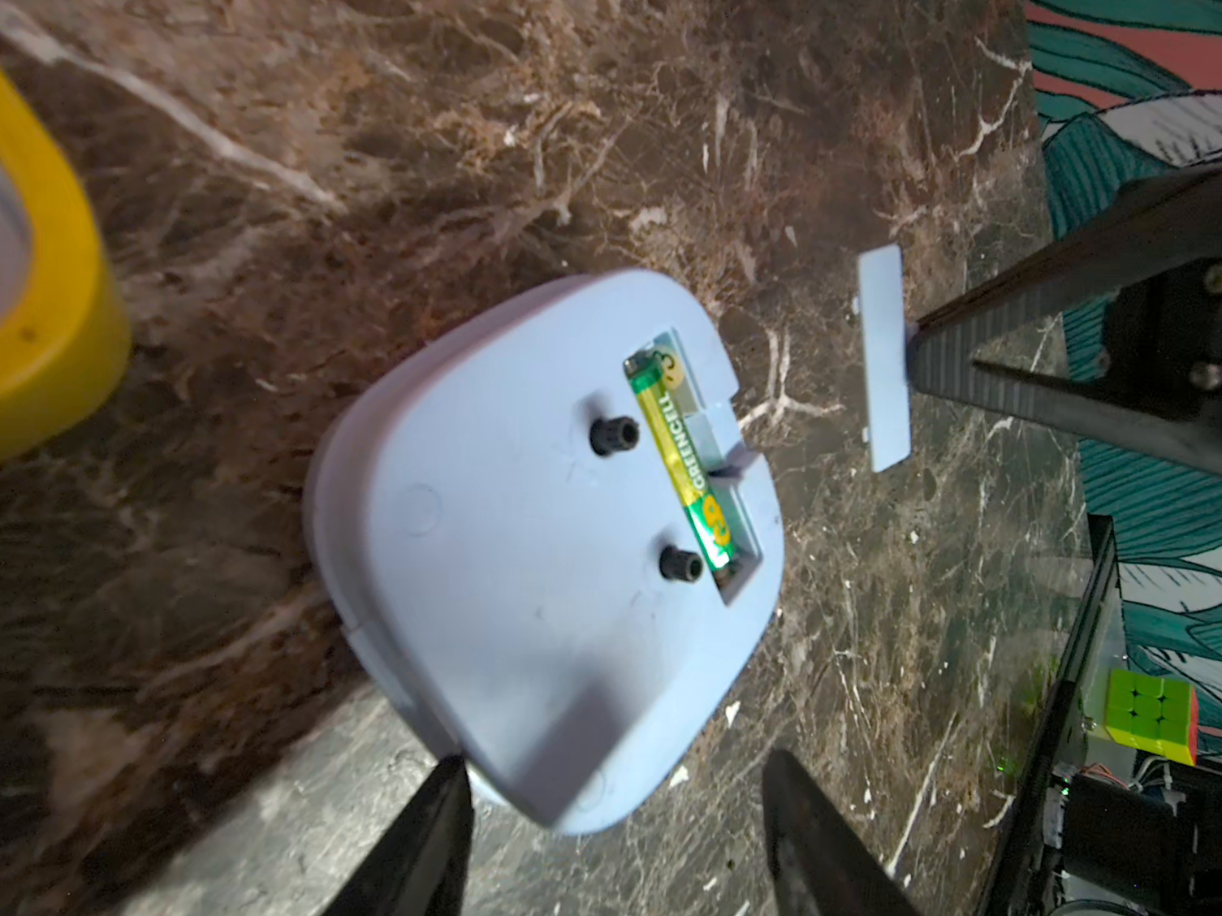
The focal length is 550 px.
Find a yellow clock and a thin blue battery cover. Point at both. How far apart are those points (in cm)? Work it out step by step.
Yellow clock: pixel (17, 335), depth ≈ 5.3 cm
Thin blue battery cover: pixel (884, 360), depth ≈ 15.3 cm
Gap in the image plane ≈ 13.5 cm
Depth gap = 15.3 - 5.3 = 10.0 cm
Total distance = √(gap in the image plane² + depth gap²) = √(13.5² + 10.0²) = 16.8 cm
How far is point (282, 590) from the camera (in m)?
0.104
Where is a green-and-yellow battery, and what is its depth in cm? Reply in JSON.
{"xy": [684, 463], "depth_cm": 11.9}
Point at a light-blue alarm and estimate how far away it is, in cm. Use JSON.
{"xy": [504, 587], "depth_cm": 8.9}
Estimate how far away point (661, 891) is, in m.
0.166
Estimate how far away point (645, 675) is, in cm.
10.9
